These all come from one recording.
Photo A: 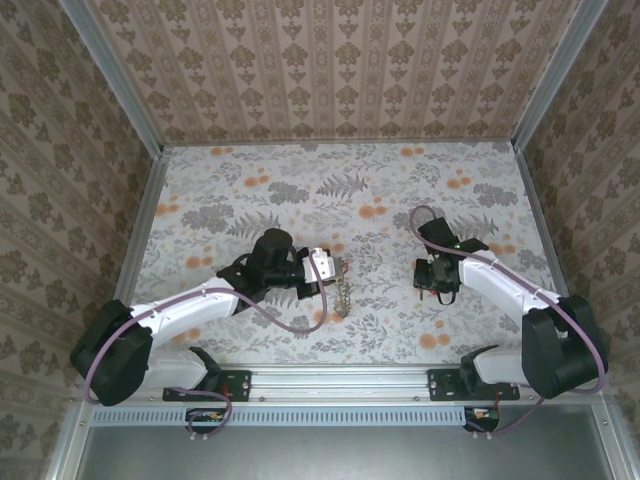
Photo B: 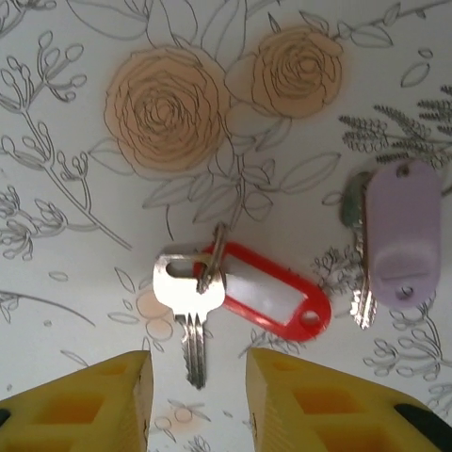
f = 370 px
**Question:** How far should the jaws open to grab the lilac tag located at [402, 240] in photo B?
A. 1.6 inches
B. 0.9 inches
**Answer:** B

